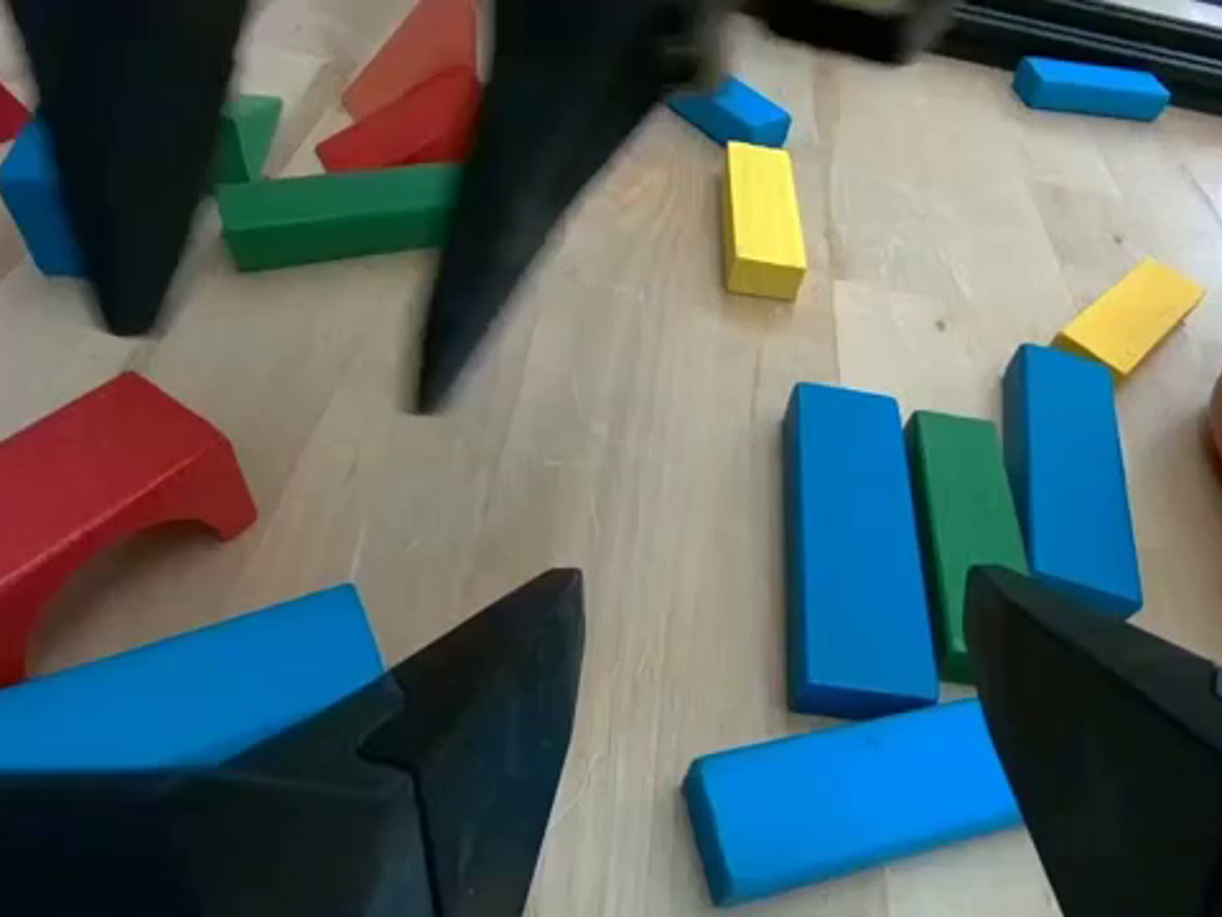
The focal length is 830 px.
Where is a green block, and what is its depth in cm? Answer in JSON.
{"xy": [344, 215], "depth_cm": 23.9}
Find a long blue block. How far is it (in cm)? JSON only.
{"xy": [1062, 447], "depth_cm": 23.1}
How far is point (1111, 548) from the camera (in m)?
0.21
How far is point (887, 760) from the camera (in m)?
0.16
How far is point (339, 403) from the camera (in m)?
0.21
